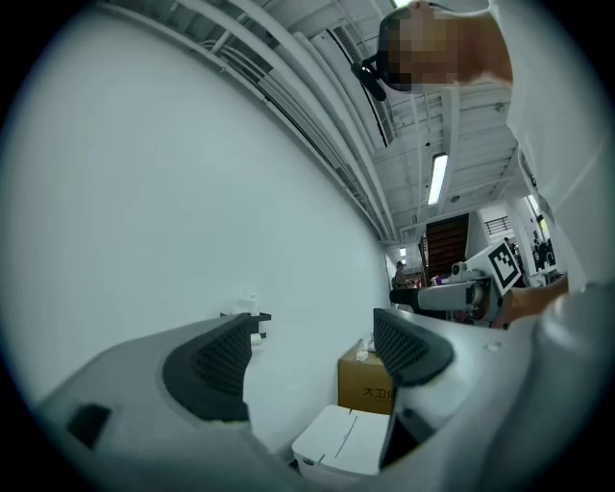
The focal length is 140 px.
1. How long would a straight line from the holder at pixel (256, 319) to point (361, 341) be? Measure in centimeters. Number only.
137.0
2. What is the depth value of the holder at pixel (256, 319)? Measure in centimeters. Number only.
48.2
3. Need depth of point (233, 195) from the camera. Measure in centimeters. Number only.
61.9
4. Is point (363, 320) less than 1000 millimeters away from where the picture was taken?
Nope
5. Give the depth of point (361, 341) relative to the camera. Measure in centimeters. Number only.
133.6
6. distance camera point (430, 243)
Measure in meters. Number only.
3.386
